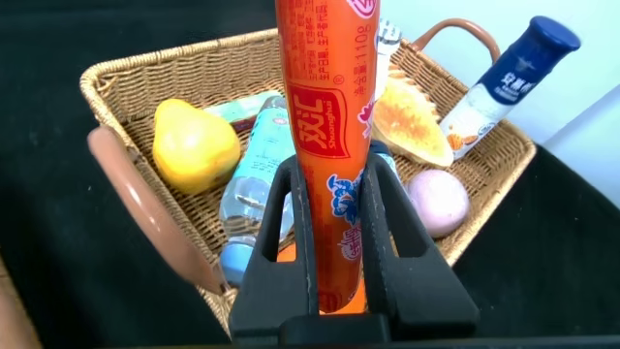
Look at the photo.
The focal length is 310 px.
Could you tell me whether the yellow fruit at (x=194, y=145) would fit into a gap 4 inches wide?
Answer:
Yes.
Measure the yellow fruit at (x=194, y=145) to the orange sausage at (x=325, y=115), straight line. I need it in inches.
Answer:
Roughly 6 inches.
